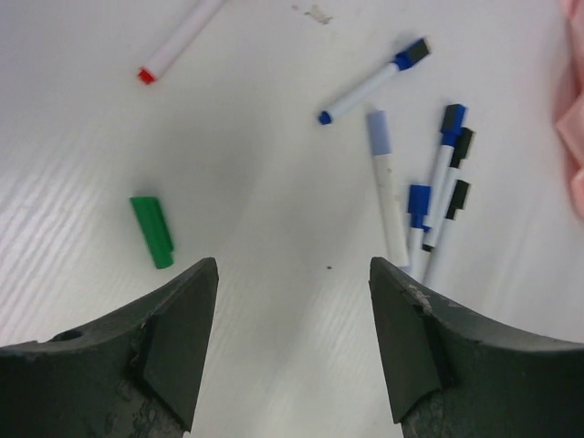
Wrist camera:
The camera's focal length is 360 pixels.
Give me the range from the camera to point (477,308). Answer in inches. Round it. Tell me briefly.
Approximately 13 inches.
Camera-to-point (286,179) range (inches)? Round it. Tell me briefly.
About 9 inches.
How far is it from point (286,179) over to point (477,308) (inches)? Round it. Tell me briefly.
Approximately 9 inches.
How much further away from here is point (519,120) than point (232,28) (inches)? Round it. Tell me briefly.
Something like 5 inches.
How far is point (446,44) from where the picture was taken (inches)? Round it. Tell me briefly.
Close to 11 inches.
depth from camera for point (518,189)
Answer in inches. Round it. Tell me briefly.
13 inches from the camera.
Taking depth into account, what's the distance between point (232,28) and point (446,44) (inches)? Round it. Tell me briefly.
Approximately 7 inches.
Estimate the camera's range to point (245,230). Answer in inches. Round it. Tell me briefly.
Estimated at 9 inches.
